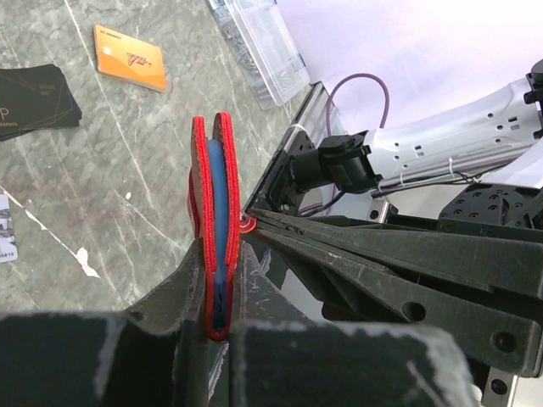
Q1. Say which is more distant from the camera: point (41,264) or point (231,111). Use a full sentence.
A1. From the camera's viewpoint, the farther of point (41,264) and point (231,111) is point (231,111).

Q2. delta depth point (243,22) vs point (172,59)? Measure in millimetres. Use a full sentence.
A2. Taking point (172,59) as the reference, point (243,22) is farther away by 106 mm.

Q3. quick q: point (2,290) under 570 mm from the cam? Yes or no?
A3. Yes.

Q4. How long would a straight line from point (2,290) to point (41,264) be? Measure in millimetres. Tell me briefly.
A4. Straight-line distance, point (2,290) to point (41,264): 34 mm.

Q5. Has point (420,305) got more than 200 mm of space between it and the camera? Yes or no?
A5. No.

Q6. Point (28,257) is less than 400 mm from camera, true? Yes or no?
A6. Yes.

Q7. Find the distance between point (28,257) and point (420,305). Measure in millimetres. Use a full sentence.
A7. The direct distance between point (28,257) and point (420,305) works out to 292 mm.

